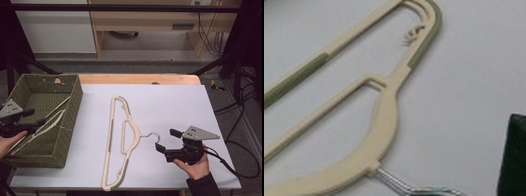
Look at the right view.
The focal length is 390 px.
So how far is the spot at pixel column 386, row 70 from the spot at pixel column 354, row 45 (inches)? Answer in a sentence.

Measured point to point, the spot at pixel column 386, row 70 and the spot at pixel column 354, row 45 are 2.1 in apart.

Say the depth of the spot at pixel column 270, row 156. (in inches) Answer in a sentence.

The estimated depth of the spot at pixel column 270, row 156 from the camera is 10.8 in.

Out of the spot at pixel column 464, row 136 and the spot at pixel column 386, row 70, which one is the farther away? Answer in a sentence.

Out of the spot at pixel column 464, row 136 and the spot at pixel column 386, row 70, the one further from the camera is the spot at pixel column 386, row 70.

